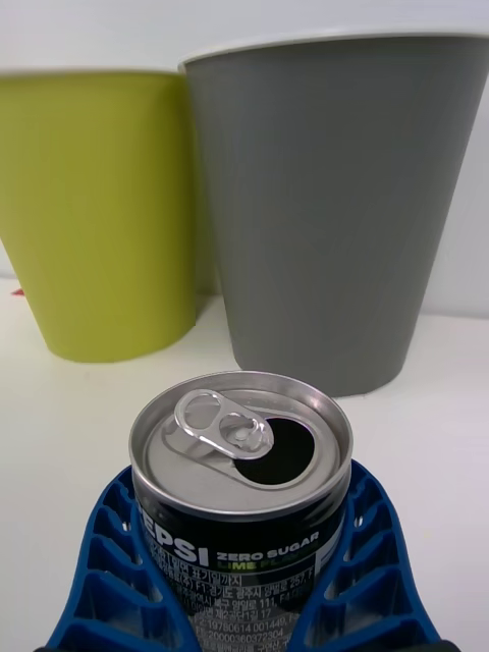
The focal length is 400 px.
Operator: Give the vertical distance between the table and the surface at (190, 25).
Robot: 11.0 inches.
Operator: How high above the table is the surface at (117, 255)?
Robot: 4.1 inches.
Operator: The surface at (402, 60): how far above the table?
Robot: 8.7 inches.
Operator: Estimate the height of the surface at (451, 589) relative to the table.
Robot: 0.0 inches.
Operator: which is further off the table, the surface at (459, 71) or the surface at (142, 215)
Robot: The surface at (459, 71).
